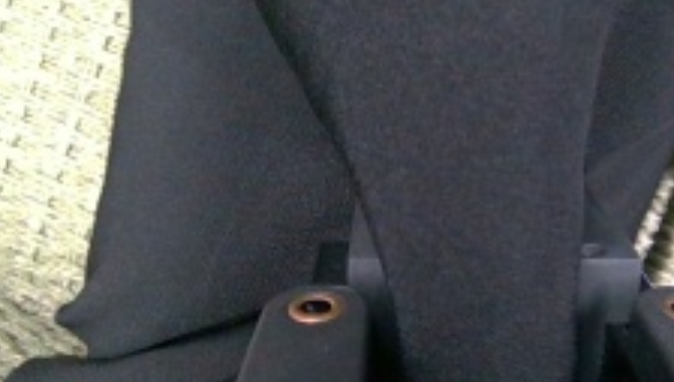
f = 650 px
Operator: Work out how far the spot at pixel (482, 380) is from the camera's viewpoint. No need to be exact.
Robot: roughly 75 mm
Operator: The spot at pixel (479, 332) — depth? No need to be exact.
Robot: roughly 76 mm
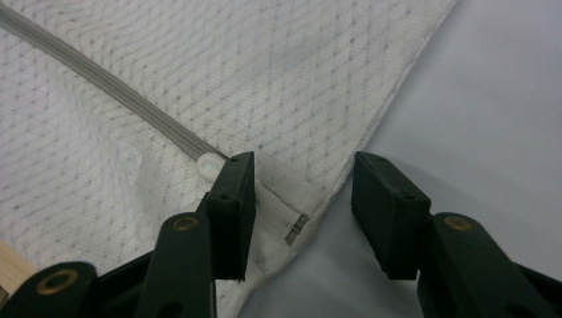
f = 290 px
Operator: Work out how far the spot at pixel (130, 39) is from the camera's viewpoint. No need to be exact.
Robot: roughly 152 mm
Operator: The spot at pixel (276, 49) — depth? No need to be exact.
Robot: roughly 135 mm
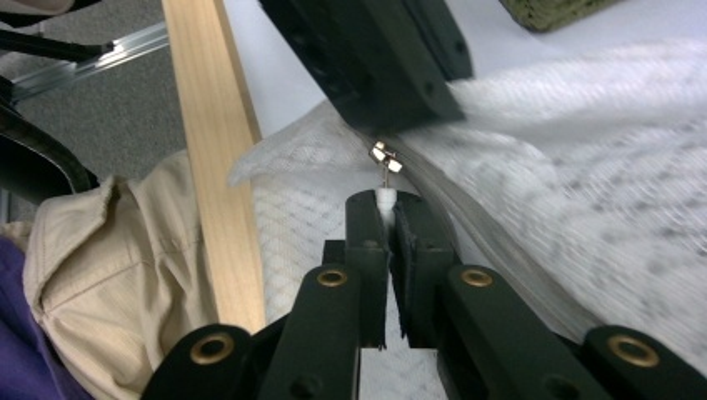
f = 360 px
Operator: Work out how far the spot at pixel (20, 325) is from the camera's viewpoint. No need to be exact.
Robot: roughly 199 mm
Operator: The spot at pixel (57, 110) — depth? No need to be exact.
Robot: roughly 1126 mm
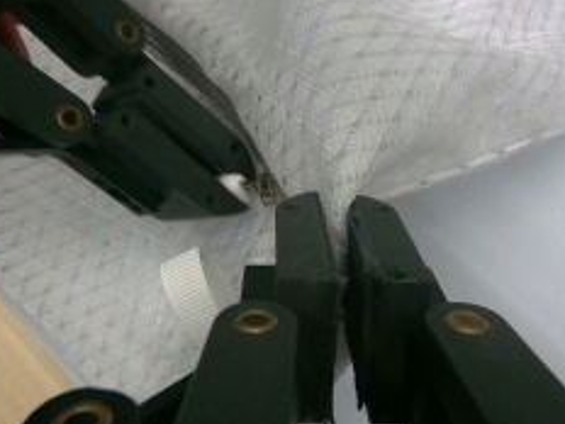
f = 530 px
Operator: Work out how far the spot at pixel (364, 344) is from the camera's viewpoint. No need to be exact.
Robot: roughly 80 mm
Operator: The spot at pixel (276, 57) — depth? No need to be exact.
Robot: roughly 132 mm
